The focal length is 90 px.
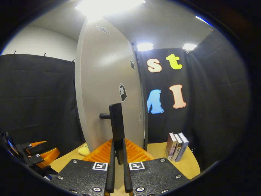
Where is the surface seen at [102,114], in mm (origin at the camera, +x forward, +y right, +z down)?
(137, -46, 32)

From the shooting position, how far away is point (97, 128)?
0.415ft

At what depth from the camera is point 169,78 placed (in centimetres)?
93.5

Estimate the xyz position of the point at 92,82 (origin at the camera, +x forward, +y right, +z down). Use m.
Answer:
(0.130, -0.061, -0.030)

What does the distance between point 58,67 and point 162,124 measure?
1.85m

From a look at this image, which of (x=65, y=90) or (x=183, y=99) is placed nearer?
(x=183, y=99)

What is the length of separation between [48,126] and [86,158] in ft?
4.38

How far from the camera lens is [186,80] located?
873mm

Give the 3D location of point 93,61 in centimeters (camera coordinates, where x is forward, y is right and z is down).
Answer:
(13.2, -6.4, -7.5)

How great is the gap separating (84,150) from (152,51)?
1504 millimetres

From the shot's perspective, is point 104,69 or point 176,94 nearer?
point 104,69

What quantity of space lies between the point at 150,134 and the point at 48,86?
5.274 ft

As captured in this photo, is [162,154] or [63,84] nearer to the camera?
[162,154]

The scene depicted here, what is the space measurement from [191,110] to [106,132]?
1021 millimetres

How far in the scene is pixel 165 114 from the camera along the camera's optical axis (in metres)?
0.90

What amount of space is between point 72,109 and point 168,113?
1.33 metres

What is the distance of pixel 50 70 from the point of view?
852 millimetres

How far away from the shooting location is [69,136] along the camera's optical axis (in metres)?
1.01

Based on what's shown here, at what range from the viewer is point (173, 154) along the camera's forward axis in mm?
441

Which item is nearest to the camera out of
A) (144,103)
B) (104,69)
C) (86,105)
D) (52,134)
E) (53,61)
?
(86,105)

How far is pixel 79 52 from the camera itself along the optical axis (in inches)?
4.03

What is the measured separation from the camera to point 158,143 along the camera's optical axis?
0.75 m

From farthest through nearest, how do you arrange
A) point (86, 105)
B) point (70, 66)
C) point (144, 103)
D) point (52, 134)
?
point (70, 66) > point (52, 134) > point (144, 103) > point (86, 105)
